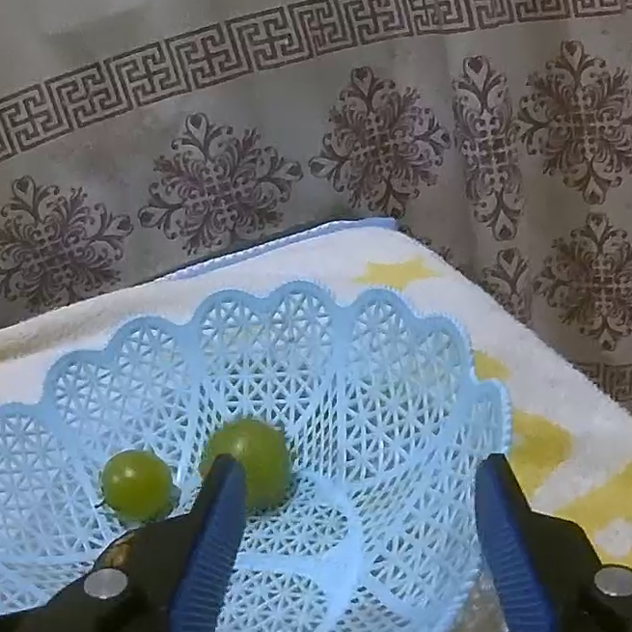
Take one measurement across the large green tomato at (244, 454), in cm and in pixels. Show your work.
Real size ≈ 3.5 cm
Edge pixels: (213, 432), (289, 486)
Apparent size = √((289 − 213)² + (486 − 432)²) = 93 px
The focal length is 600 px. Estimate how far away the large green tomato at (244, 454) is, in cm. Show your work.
Depth = focal length × real size ÷ apparent size = 600 × 3.5 ÷ 93 = 22.6 cm
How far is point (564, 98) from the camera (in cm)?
47.2
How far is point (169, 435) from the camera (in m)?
0.26
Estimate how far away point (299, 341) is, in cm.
25.6
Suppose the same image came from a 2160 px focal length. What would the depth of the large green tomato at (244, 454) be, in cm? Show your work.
Depth = focal length × real size ÷ apparent size = 2160 × 3.5 ÷ 93 = 81.3 cm
